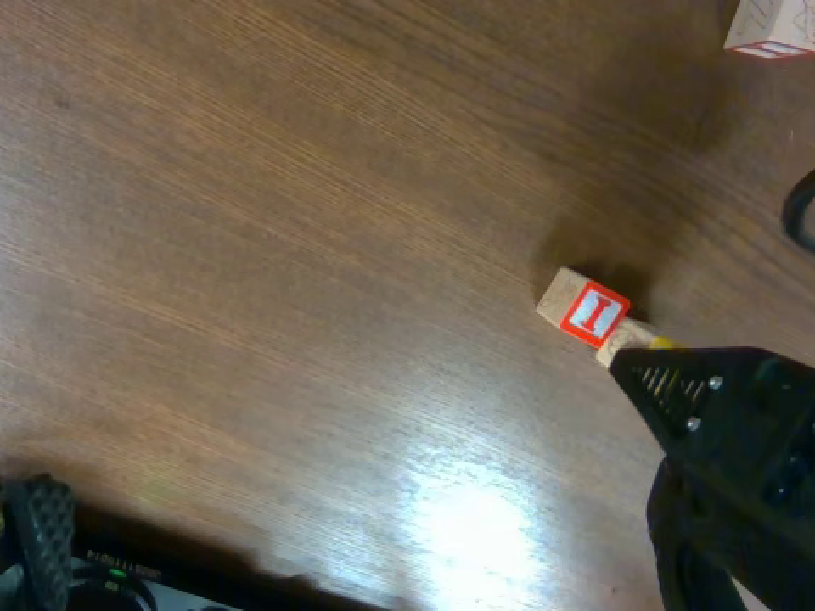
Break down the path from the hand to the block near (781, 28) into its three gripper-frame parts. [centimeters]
right 20.7 centimeters / up 7.7 centimeters / forward 21.9 centimeters
